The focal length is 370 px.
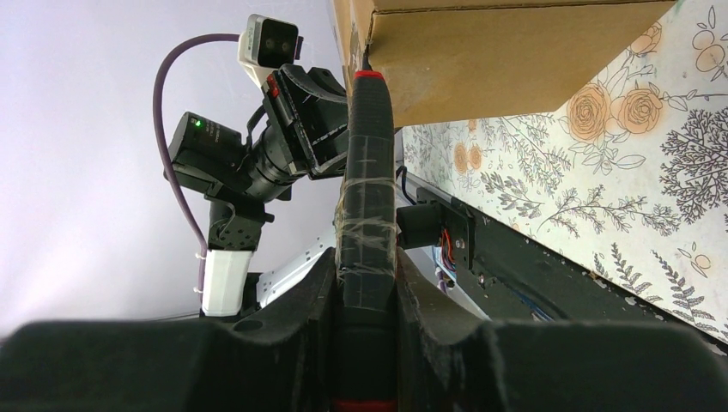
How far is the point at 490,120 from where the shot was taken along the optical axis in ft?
1.259

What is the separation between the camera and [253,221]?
1.331 ft

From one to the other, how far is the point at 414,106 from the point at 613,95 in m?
0.126

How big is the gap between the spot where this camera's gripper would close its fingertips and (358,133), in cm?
4.9

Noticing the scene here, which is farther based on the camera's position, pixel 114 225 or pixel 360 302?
pixel 114 225

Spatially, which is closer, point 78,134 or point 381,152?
point 381,152

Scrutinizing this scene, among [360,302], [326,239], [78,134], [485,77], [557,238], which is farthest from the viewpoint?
[78,134]

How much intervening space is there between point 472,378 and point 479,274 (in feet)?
1.398

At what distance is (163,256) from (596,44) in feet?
2.769

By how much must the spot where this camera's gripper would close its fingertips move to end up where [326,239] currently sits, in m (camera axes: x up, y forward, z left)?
(-0.025, 0.393, 0.059)

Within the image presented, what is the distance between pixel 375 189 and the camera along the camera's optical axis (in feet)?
0.389

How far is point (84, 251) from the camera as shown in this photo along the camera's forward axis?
0.766 meters

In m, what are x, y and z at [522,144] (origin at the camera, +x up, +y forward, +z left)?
(0.059, 0.335, -0.140)

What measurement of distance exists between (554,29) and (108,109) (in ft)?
2.583

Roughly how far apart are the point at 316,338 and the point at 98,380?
0.050 metres

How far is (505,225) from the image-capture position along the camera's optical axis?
0.384 meters

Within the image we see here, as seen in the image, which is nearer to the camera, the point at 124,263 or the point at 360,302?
the point at 360,302

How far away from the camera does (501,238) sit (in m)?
0.395

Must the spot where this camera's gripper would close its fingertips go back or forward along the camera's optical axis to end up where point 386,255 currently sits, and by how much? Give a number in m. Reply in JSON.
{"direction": "back", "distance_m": 0.041}

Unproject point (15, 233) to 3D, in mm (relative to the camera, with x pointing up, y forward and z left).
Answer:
(-46, 733, 703)

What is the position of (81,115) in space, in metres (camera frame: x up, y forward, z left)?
(0.180, 0.696, 0.541)

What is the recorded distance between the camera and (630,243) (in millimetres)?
236

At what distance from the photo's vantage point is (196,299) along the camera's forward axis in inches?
33.08

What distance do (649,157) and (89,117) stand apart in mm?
858

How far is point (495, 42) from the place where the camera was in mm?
196

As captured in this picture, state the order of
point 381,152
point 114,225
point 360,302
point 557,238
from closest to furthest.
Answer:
point 360,302 < point 381,152 < point 557,238 < point 114,225

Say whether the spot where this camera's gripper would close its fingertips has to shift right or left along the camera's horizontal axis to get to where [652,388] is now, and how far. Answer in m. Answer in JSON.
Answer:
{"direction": "right", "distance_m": 0.024}
